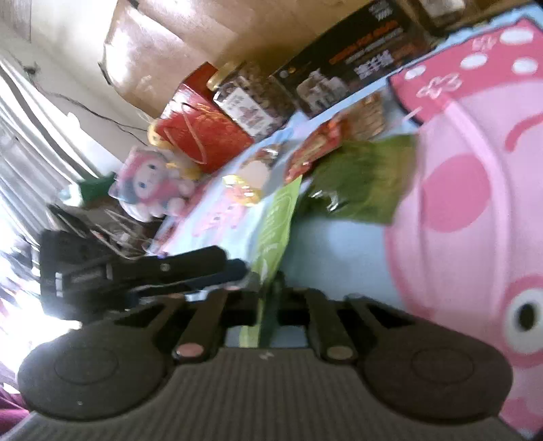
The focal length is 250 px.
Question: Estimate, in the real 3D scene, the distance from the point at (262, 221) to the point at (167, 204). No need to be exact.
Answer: approximately 443mm

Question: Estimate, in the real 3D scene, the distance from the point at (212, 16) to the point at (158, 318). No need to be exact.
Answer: approximately 564mm

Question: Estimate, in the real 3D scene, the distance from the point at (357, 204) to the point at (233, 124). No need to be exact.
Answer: approximately 392mm

